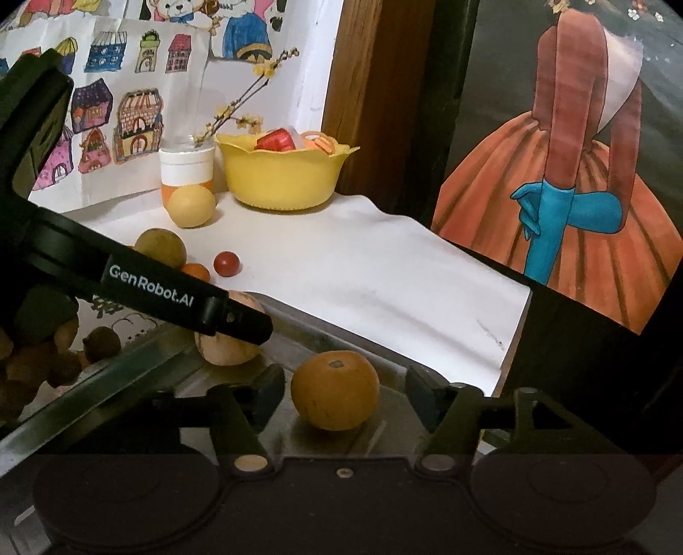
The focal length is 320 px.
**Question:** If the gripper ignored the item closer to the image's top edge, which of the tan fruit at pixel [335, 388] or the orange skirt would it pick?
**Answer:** the tan fruit

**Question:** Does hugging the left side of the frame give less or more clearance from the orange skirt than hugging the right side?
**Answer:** more

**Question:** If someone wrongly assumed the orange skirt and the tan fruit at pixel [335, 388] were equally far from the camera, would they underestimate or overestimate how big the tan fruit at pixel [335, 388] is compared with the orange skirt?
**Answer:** overestimate

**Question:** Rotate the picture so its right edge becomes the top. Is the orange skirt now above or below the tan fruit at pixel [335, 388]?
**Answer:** above

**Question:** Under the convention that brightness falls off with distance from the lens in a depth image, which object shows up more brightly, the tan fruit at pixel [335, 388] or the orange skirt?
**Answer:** the tan fruit

